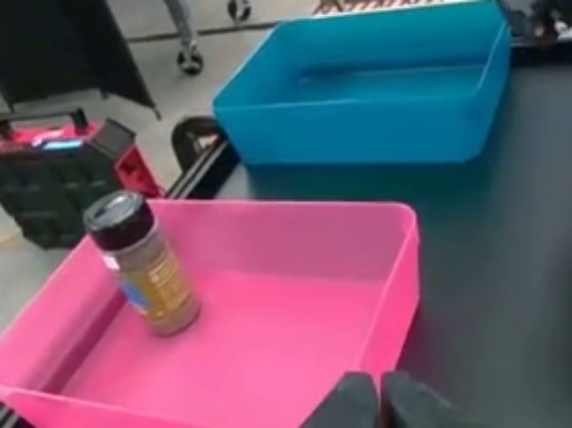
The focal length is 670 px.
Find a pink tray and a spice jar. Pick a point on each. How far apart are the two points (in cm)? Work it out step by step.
Pink tray: pixel (194, 400), depth ≈ 44.0 cm
Spice jar: pixel (126, 233), depth ≈ 43.9 cm
Offset in the image plane ≈ 11.9 cm
Depth offset = 44.0 - 43.9 = 0.1 cm
Total distance = sqrt(offset in the image plane^2 + depth offset^2) = sqrt(11.9^2 + 0.1^2) = 11.9 cm
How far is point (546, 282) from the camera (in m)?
0.440
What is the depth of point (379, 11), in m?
0.673
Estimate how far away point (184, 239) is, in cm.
52.1
